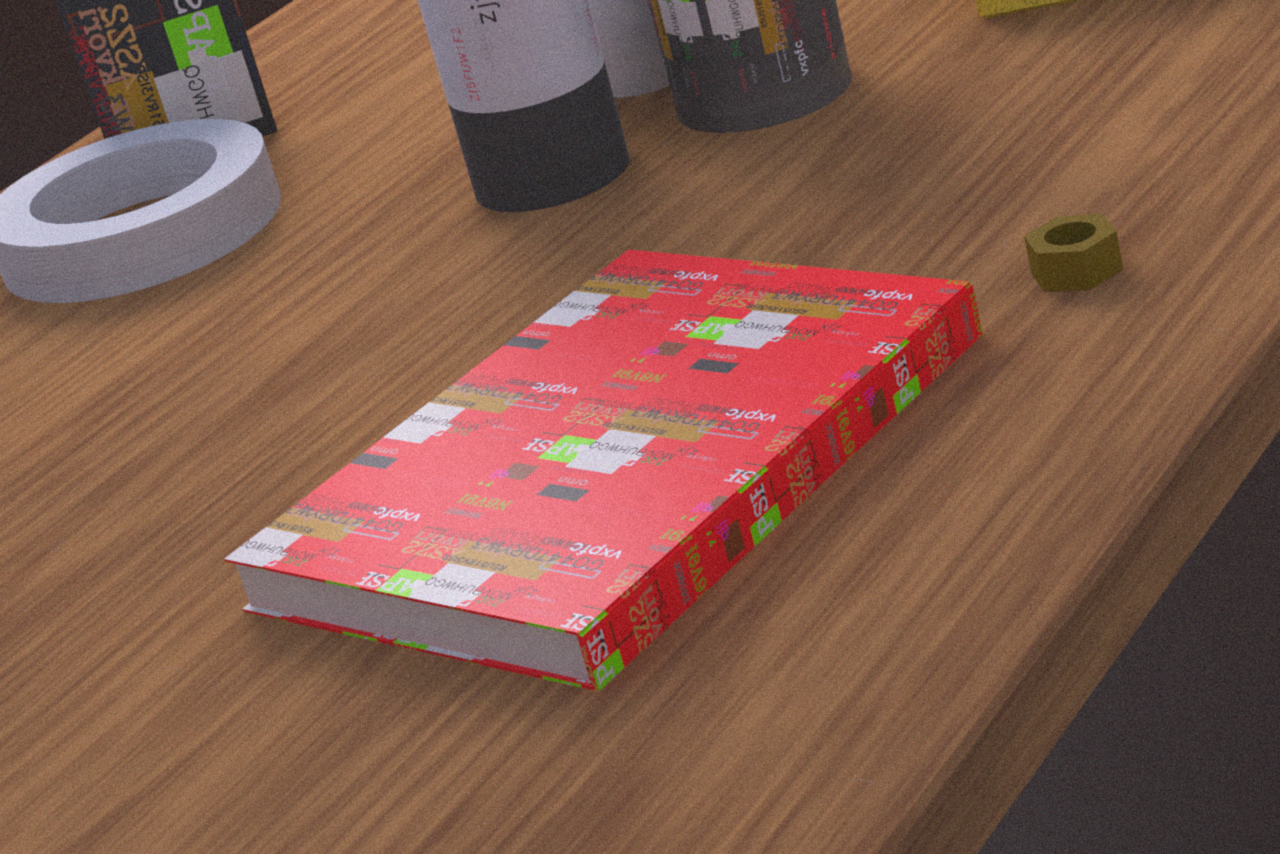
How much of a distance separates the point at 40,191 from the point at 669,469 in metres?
0.42

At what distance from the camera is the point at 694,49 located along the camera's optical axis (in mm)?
1023

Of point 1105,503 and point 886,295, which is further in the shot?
point 886,295

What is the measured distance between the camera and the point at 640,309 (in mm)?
871

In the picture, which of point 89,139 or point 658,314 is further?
point 89,139

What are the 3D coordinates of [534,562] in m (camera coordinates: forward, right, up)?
(0.744, -0.028, -0.037)

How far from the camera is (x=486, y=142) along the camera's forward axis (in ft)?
3.30

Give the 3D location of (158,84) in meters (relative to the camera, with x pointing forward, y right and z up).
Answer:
(1.136, -0.198, 0.141)

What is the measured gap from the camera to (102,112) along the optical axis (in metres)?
1.14

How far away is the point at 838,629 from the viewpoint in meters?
0.71

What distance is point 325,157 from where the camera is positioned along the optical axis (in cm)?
111.7

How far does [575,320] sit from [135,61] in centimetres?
33.6

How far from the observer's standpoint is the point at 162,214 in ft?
3.39

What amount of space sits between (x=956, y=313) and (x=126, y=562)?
0.26 m

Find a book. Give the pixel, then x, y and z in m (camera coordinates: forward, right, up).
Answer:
(607, 462), at (0.785, -0.009, -0.010)

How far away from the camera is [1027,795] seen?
5.734 ft

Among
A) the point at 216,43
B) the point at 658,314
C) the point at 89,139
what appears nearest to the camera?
the point at 658,314

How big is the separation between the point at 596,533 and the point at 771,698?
0.273 ft
